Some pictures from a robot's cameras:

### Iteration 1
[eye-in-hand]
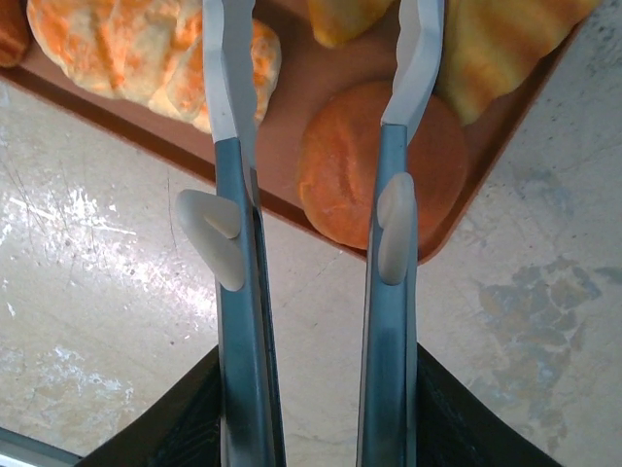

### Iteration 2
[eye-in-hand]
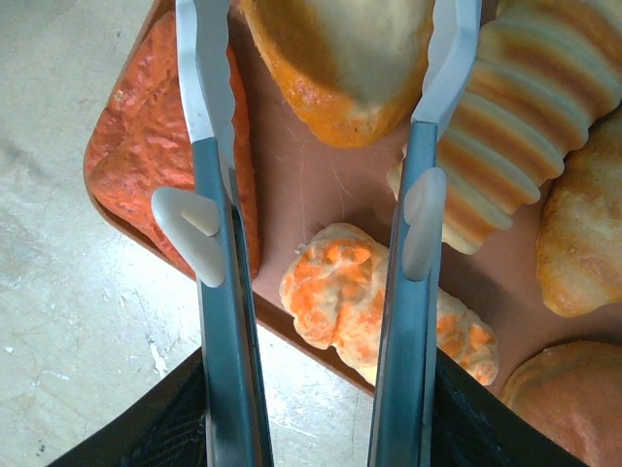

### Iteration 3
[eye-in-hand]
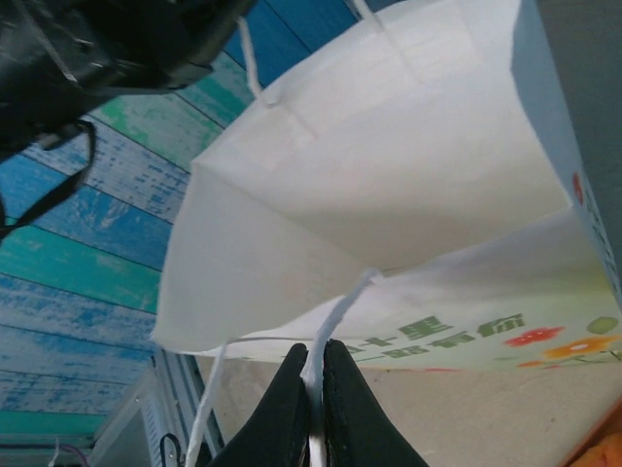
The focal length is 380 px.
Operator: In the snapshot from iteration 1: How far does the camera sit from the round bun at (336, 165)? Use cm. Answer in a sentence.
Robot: By my estimate, the round bun at (336, 165) is 18.8 centimeters from the camera.
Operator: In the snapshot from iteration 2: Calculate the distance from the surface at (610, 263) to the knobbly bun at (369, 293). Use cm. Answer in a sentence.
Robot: A straight line from the surface at (610, 263) to the knobbly bun at (369, 293) would be 10.6 centimeters long.
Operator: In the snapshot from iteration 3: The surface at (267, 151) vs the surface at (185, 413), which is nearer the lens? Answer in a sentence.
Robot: The surface at (267, 151) and the surface at (185, 413) differ in depth, and the closer of them is the surface at (267, 151).
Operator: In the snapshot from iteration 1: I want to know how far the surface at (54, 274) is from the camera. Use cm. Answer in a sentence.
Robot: The camera is separated from the surface at (54, 274) by 23.7 centimeters.
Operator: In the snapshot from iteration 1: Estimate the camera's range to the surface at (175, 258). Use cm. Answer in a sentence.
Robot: The surface at (175, 258) has a depth from the camera of 24.1 centimeters.
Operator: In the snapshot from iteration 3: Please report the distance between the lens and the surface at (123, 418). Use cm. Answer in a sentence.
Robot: The z-distance from the camera to the surface at (123, 418) is 67.2 centimeters.
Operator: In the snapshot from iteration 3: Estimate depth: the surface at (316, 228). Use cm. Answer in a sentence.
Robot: The distance between the lens and the surface at (316, 228) is 32.8 centimeters.
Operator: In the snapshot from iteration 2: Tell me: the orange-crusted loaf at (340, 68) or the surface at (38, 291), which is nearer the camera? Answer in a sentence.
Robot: Depth-wise, of the orange-crusted loaf at (340, 68) and the surface at (38, 291), the nearer is the orange-crusted loaf at (340, 68).
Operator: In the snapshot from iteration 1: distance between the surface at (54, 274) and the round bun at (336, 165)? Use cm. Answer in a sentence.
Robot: The surface at (54, 274) and the round bun at (336, 165) are 19.0 centimeters apart.
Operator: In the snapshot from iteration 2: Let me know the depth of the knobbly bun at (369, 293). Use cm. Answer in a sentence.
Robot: Seen from the camera, the knobbly bun at (369, 293) lies at a depth of 17.2 centimeters.
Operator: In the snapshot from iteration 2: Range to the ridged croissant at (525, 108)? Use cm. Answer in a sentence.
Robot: Relative to the camera, the ridged croissant at (525, 108) sits at a depth of 15.4 centimeters.
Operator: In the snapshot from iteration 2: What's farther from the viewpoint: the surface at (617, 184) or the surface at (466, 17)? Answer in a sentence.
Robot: Checking the surface at (617, 184) against the surface at (466, 17), the farther from the camera turns out to be the surface at (617, 184).
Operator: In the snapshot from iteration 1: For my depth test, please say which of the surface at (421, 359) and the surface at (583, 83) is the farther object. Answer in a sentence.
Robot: From the camera's viewpoint, the farther of the surface at (421, 359) and the surface at (583, 83) is the surface at (583, 83).
